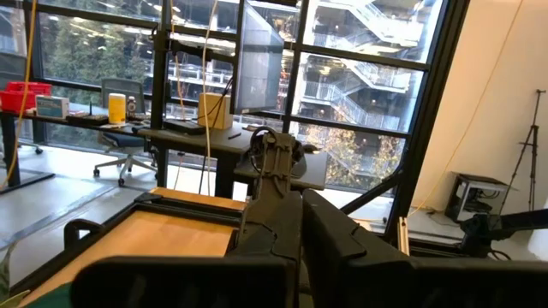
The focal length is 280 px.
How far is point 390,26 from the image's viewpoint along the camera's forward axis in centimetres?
306.7

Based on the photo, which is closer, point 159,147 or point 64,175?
point 159,147

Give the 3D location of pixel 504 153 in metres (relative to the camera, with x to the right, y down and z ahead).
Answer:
(2.572, -0.038, 3.093)

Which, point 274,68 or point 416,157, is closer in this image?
point 416,157

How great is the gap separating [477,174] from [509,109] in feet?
2.582

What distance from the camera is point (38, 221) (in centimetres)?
207.9

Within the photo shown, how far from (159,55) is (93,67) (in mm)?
2892

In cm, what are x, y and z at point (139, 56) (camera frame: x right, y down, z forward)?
(-163.7, -119.1, 327.4)

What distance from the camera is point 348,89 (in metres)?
3.275

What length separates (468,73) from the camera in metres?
2.946

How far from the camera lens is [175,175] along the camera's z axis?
2.873 meters

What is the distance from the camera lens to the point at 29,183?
257.5 cm

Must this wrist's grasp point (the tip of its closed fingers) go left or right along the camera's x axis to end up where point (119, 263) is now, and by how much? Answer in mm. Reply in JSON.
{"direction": "left", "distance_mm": 30}

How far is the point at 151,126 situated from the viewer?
120.0 cm

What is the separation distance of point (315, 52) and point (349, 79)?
0.506 meters

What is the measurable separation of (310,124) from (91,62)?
276.3 cm

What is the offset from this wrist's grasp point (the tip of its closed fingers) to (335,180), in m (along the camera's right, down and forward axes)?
(0.730, 0.286, 3.406)

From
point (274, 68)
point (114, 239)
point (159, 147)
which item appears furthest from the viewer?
point (274, 68)

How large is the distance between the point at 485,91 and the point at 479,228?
294.8 cm

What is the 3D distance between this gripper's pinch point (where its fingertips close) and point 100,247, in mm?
666

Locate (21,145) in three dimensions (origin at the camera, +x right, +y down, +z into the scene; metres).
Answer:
(-3.169, -0.148, 3.411)

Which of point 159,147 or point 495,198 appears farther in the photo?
point 495,198

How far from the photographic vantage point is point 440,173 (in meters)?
3.206

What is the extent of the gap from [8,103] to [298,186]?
224.6cm

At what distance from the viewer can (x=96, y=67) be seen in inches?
131.27

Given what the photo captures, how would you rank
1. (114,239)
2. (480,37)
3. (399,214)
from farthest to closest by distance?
(480,37) > (399,214) > (114,239)

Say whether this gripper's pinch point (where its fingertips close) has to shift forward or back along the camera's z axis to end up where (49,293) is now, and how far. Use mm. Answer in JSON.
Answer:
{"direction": "forward", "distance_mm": 357}
